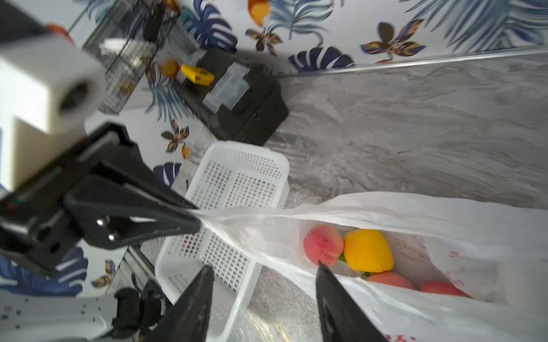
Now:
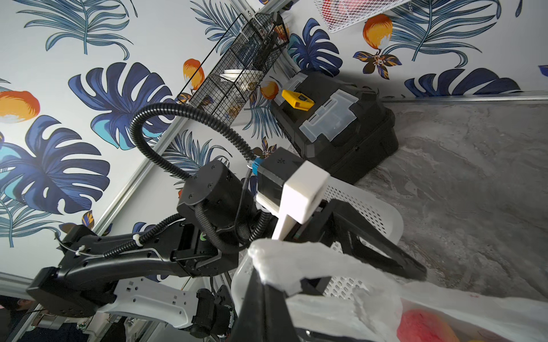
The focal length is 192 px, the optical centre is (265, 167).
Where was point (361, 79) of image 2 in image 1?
[256, 56]
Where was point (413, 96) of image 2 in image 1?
[297, 71]
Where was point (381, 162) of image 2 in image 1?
[278, 126]
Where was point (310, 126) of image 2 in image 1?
[212, 98]
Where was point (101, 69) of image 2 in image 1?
out of view
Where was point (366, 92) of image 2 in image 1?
[255, 64]
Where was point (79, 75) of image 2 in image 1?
out of view
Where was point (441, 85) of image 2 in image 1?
[312, 61]
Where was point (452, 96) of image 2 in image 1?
[320, 70]
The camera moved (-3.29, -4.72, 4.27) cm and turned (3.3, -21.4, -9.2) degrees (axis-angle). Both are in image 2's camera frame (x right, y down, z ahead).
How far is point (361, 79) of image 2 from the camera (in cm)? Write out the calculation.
In image 1: (256, 56)
Lens distortion: small, but non-square pixels can throw off triangulation
Depth by eye ≈ 63.0 cm
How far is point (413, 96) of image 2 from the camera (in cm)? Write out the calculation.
In image 1: (297, 71)
Lens distortion: small, but non-square pixels can throw off triangulation
Depth by eye ≈ 55.8 cm
